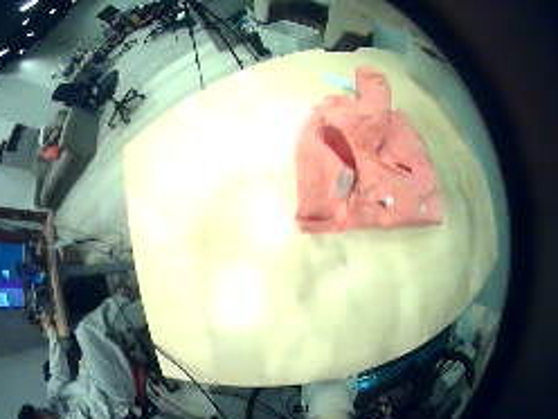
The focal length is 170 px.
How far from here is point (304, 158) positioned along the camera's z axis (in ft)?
0.919

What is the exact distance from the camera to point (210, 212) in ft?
1.098

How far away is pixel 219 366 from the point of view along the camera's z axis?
0.833 feet

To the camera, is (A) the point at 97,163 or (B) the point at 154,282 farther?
(A) the point at 97,163

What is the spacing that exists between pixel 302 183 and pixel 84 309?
2196 mm

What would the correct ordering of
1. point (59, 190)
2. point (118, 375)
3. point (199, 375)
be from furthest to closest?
point (59, 190)
point (118, 375)
point (199, 375)

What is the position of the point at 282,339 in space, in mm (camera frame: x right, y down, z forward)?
(26, 237, 270)

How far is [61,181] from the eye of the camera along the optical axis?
4.137 ft

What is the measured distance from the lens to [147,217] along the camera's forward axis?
1.140 feet

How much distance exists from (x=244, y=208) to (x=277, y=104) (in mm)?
257

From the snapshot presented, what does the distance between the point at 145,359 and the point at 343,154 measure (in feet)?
5.785

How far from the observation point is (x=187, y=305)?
0.290 metres

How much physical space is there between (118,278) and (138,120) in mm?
1891

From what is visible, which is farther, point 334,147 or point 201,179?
point 201,179

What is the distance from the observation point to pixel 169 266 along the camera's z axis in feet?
1.026

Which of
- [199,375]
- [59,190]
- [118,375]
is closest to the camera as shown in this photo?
[199,375]

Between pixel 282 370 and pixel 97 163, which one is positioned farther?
pixel 97 163

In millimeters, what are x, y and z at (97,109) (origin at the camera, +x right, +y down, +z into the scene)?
(-2006, -1491, 1169)

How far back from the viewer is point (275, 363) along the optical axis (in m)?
0.256

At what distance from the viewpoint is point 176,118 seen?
413 millimetres

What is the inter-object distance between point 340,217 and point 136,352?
5.613ft

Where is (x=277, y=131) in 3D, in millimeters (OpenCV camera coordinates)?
(6, -165, 365)

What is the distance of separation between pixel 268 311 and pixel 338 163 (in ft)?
0.891
